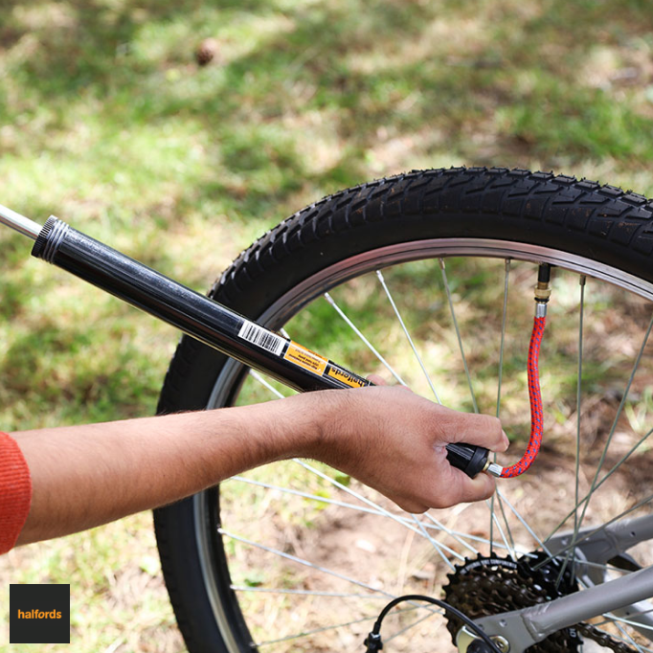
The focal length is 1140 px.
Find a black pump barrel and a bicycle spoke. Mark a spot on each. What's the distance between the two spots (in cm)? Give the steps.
Black pump barrel: at (208, 320), depth: about 84.2 cm
Bicycle spoke: at (578, 420), depth: about 91.4 cm
Offset across the image: about 30.0 cm
Depth offset = 91.4 - 84.2 = 7.2 cm
Distance = sqrt(offset across the image^2 + depth offset^2) = sqrt(30.0^2 + 7.2^2) = 30.9 cm
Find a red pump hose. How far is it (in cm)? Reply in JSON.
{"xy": [534, 403], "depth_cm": 88.8}
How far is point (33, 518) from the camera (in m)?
0.713
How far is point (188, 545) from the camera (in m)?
1.022
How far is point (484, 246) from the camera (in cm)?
87.6
